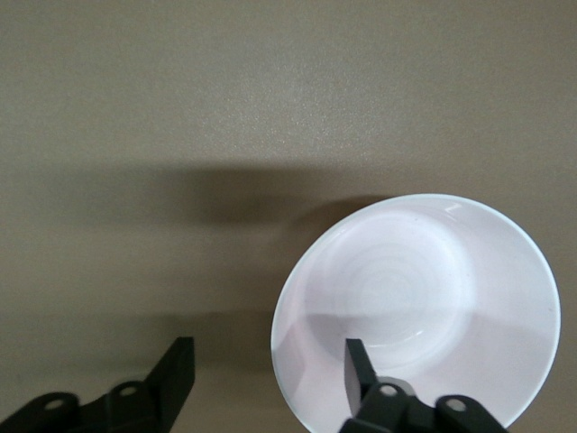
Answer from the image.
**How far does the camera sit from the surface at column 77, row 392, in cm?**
It's about 18.8 cm away.

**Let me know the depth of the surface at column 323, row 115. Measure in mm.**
Roughly 165 mm.

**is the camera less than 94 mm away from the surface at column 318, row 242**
No.

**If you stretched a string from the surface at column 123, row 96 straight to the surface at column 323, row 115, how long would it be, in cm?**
9.3 cm or so.

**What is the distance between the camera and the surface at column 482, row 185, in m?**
It's 0.176 m away.

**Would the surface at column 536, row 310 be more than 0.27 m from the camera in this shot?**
No.

